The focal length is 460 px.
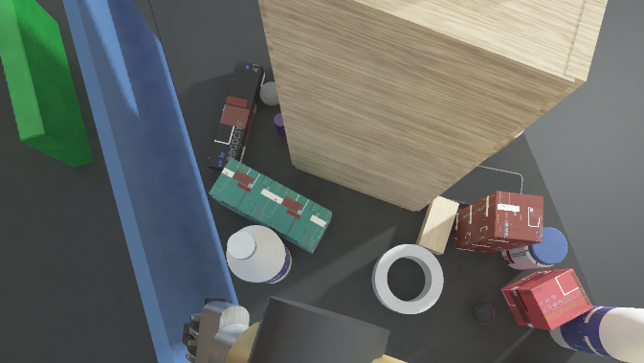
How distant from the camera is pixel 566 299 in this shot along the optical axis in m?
0.673

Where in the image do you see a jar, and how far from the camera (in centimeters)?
(539, 252), 68.8 centimeters

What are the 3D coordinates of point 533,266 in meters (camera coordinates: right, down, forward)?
(0.347, 0.139, 0.723)

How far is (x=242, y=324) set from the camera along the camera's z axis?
0.488 meters

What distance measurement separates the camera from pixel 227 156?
0.803 m

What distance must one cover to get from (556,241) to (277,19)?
1.833 ft

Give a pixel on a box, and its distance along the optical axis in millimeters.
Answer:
[499,222], 624 millimeters

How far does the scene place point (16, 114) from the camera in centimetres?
149.2

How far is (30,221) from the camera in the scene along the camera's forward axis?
173.6 centimetres

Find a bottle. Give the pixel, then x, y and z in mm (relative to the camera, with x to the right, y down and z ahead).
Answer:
[257,255], at (-75, 88, 549)

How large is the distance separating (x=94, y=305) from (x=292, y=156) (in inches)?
49.45

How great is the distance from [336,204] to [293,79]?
38.3cm

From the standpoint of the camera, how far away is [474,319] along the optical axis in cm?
75.9

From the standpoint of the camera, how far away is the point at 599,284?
5.548ft

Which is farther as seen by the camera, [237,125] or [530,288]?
[237,125]

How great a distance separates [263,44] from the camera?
2.940 ft

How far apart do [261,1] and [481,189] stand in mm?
590

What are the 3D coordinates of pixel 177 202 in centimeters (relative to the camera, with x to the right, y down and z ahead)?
(-29.4, 4.4, 96.1)
